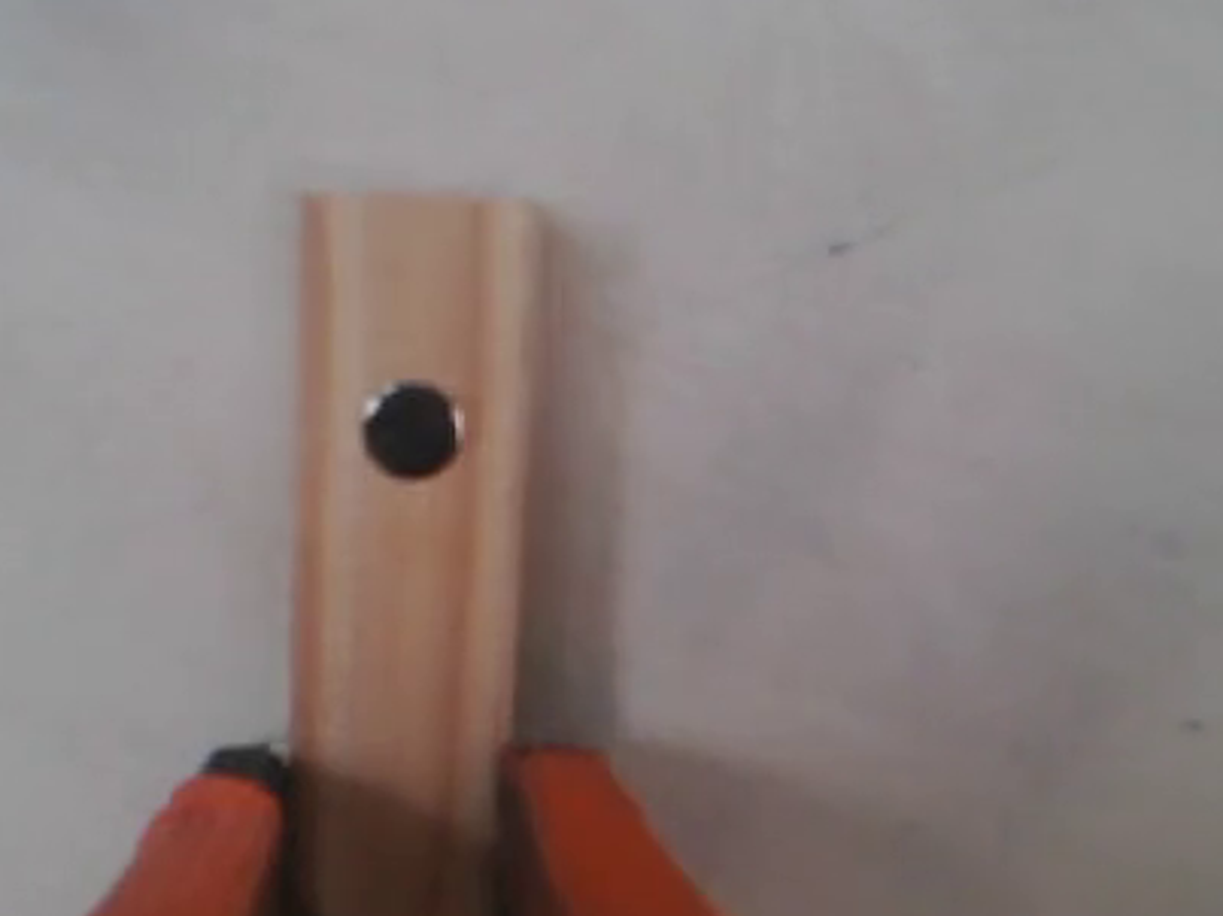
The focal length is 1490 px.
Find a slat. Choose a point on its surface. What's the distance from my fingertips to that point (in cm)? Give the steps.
Where the fingertips would meet: pixel (404, 860), depth ≈ 12.0 cm
Slat: pixel (420, 283), depth ≈ 10.6 cm
Ahead = object depth - fingertip depth = 10.6 - 12.0 = -1.4 cm
Right of the fingertips ≈ 0.1 cm
Down from the fingertips ≈ -4.5 cm
Total distance = √(ahead² + right² + down²) = √((-1.4)² + 0.1² + (-4.5)²) = 4.7 cm
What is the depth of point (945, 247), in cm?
11.9
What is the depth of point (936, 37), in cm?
11.5
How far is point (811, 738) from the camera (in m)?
0.130
